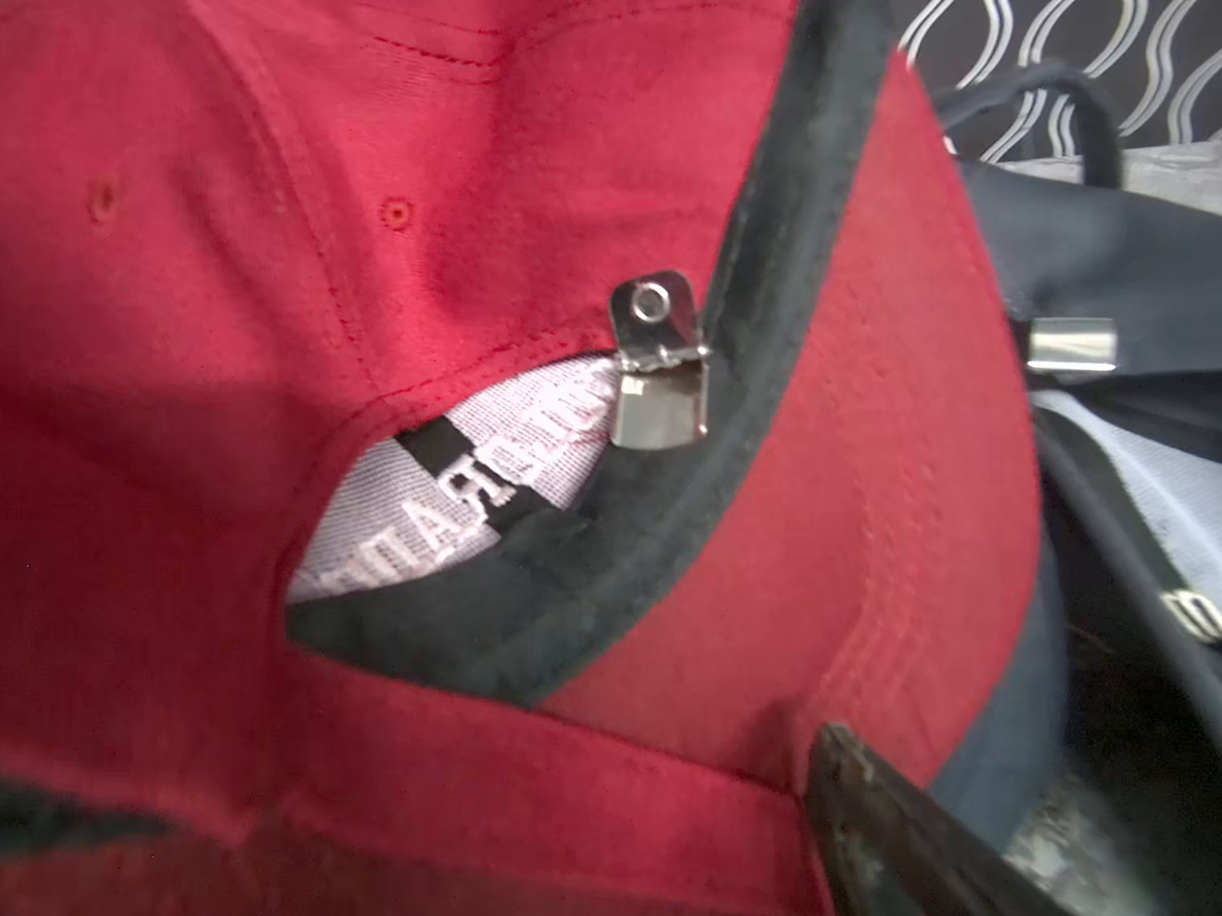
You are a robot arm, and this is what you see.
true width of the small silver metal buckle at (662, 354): 1.6 centimeters.
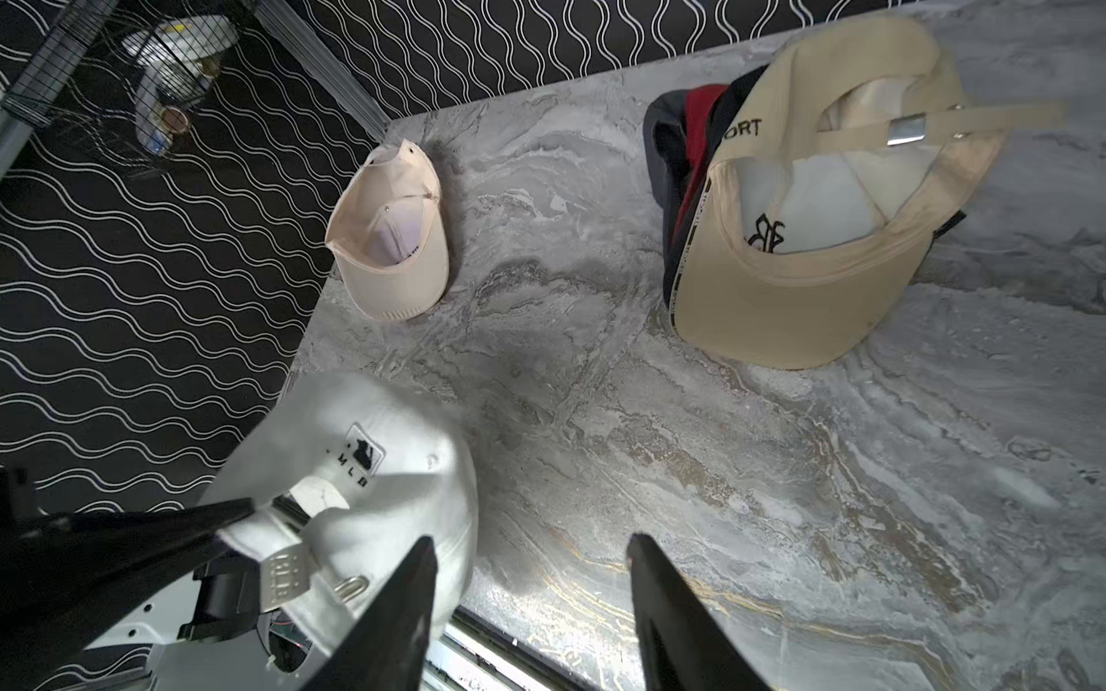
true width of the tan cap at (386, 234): 18.7 centimeters.
